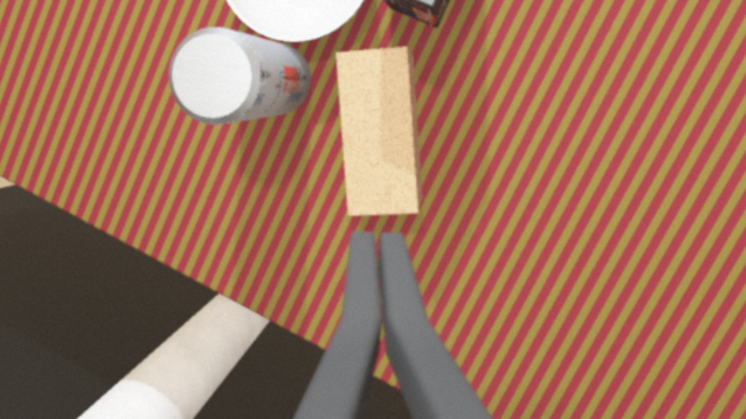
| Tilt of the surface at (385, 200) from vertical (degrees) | 90° |
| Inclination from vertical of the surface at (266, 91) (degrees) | 0° |
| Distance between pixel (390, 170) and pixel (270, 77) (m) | 0.101 m |
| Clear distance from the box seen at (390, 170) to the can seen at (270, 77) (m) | 0.029 m |
